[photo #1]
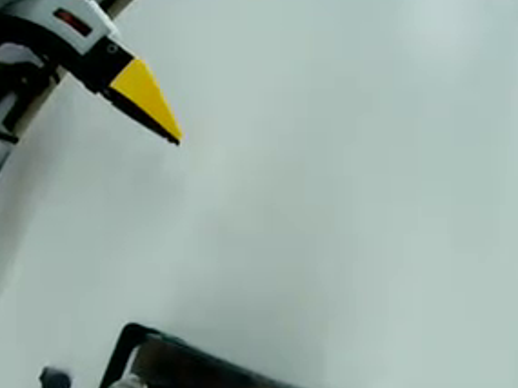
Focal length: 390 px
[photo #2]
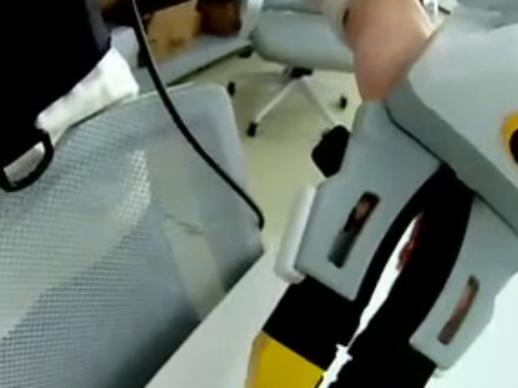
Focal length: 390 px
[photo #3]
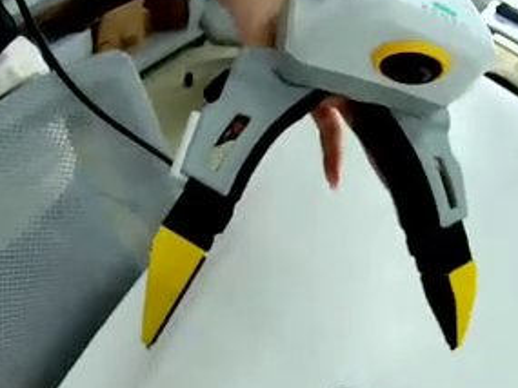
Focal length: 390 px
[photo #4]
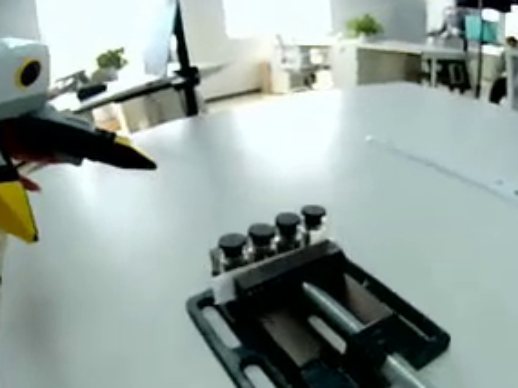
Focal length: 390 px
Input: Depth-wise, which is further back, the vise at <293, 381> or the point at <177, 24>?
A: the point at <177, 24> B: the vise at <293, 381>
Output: A: the point at <177, 24>
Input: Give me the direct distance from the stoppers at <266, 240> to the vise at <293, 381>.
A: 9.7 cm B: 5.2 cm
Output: A: 9.7 cm
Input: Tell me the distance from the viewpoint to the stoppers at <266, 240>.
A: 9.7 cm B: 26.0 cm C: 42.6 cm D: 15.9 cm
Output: B: 26.0 cm
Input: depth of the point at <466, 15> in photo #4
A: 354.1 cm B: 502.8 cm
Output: A: 354.1 cm
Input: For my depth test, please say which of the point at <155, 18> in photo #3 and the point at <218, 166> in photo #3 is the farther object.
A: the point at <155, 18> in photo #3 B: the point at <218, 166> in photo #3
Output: A: the point at <155, 18> in photo #3
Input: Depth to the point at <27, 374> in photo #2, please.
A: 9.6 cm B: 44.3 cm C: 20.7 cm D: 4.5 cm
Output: C: 20.7 cm
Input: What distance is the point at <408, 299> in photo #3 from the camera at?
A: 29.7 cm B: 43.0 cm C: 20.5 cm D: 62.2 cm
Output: A: 29.7 cm
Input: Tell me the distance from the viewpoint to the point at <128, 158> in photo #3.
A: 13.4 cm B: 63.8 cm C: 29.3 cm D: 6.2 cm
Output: C: 29.3 cm
